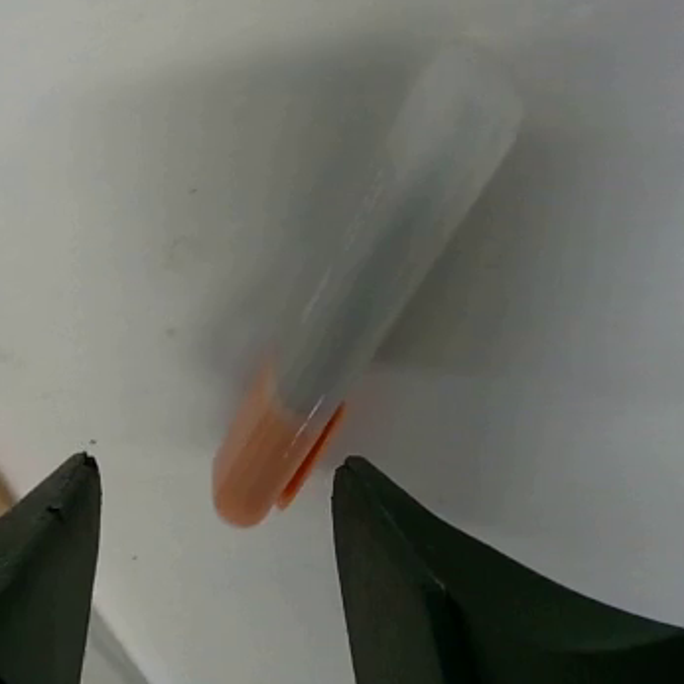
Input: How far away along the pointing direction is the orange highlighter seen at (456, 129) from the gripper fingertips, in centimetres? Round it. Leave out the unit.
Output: 3
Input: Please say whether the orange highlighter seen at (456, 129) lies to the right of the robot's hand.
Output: Yes.
